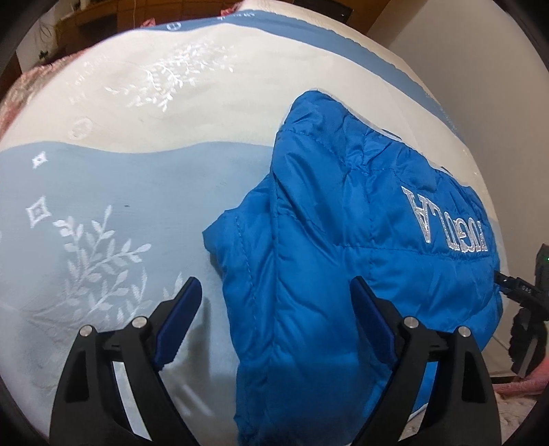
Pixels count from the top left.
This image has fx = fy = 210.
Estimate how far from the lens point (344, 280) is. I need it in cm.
11.6 cm.
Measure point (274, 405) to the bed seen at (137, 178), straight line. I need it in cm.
roughly 18.0 cm
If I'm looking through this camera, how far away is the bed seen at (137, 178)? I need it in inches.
It's roughly 5.6 in from the lens.
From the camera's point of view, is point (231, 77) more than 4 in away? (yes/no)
Yes
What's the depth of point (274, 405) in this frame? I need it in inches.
Its depth is about 3.0 in.
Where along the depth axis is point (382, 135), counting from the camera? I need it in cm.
About 19.1 cm from the camera.
